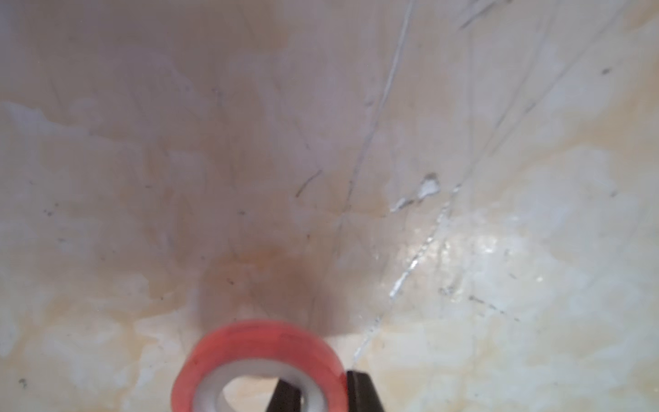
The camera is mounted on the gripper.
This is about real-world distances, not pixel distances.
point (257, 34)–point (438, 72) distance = 4.5 centimeters
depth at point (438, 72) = 7.9 centimeters
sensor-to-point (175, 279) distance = 9.8 centimeters
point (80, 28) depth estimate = 7.3 centimeters
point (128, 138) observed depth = 8.3 centimeters
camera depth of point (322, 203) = 9.0 centimeters
